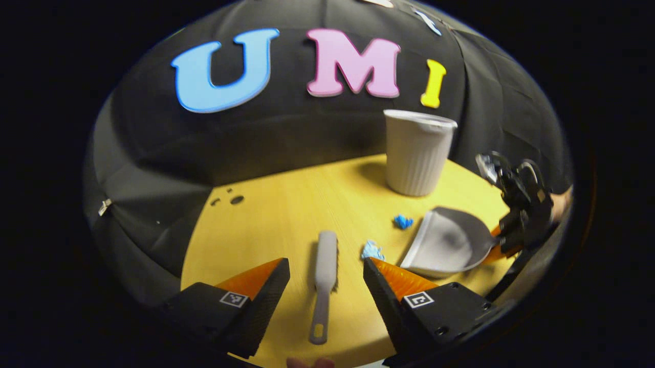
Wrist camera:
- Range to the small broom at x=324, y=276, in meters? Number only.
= 0.215
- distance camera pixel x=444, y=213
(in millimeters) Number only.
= 336
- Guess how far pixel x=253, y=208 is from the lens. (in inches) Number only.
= 17.5
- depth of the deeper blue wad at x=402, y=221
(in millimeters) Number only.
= 349
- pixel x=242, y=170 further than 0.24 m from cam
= Yes
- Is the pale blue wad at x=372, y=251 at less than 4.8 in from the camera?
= No
